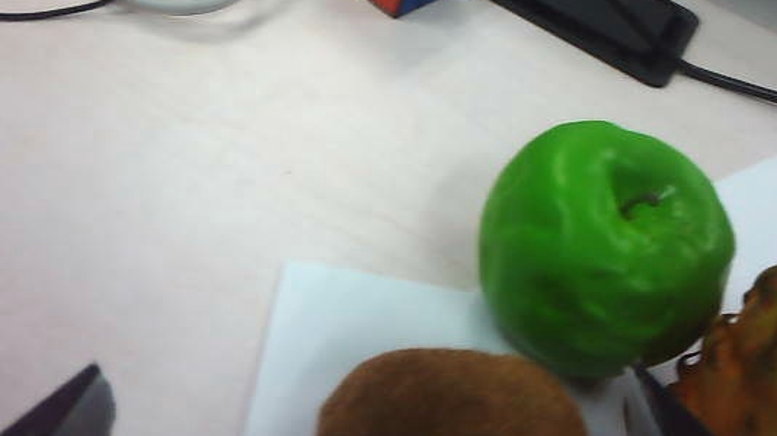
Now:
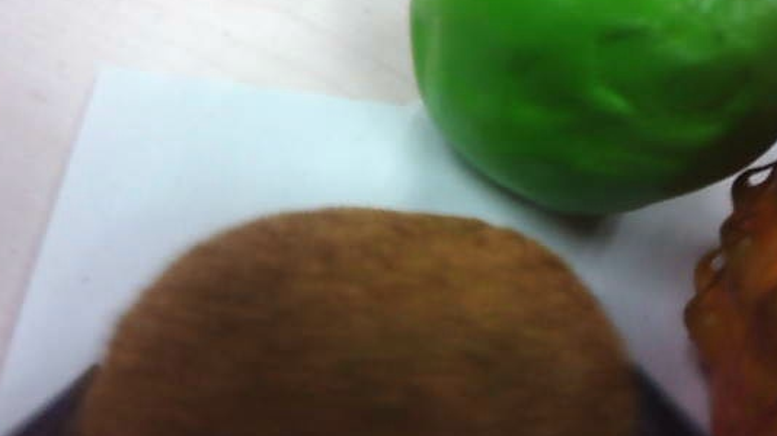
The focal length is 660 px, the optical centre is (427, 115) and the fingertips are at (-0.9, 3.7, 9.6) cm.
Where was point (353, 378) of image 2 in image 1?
out of view
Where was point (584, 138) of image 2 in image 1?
[580, 330]
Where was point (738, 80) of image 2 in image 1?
[667, 304]
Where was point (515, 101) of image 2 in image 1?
[541, 304]
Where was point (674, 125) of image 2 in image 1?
[632, 327]
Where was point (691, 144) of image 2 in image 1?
[643, 339]
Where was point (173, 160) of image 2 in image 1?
[329, 325]
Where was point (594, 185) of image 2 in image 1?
[586, 359]
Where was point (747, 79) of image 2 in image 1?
[672, 304]
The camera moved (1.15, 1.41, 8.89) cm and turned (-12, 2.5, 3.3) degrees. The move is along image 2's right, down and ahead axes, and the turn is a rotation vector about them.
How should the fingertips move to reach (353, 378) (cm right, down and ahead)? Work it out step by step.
Same point in image 1: out of view, so can't triangulate
Depth ≈ 7.6 cm
Right of the camera = (x - centre x) * depth / focal length = (353 - 427) * 7.6 / 660 = -0.9 cm
Down from the camera = (y - centre y) * depth / focal length = (378 - 115) * 7.6 / 660 = 3.0 cm
Offset = (right, down, depth) - fingertips = (-0.9, 3.0, 7.6) - (-0.9, 3.7, 9.6) = (0.0, -0.7, -2.0) cm
Would closing now pinch that exact spot? maybe
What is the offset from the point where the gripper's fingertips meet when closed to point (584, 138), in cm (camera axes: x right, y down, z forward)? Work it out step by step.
Same point in image 1: (580, 330)
Lens distortion: small
With the camera's turn undone = (580, 330) rotated by (12, -2.5, -3.3) degrees = (552, 176)
Shift in y = 176 - 138 = 38 px
Pixels from centre = 176 - 115 = 61 px
Depth = (focal length * move down - pixels from centre * move ahead) / shift = (660 * 1.41 - 61 * 8.89) / 38 = (930.6 - 542.29) / 38 = 388.31 / 38 = 10.2 cm
Right of the camera = (x - centre x) * depth / focal length = (584 - 427) * 10.2 / 660 = 2.4 cm
Down from the camera = (y - centre y) * depth / focal length = (138 - 115) * 10.2 / 660 = 0.4 cm
Offset = (right, down, depth) - fingertips = (2.4, 0.4, 10.2) - (-0.9, 3.7, 9.6) = (3.3, -3.3, 0.6) cm
Would closing now pinch that exact spot? no
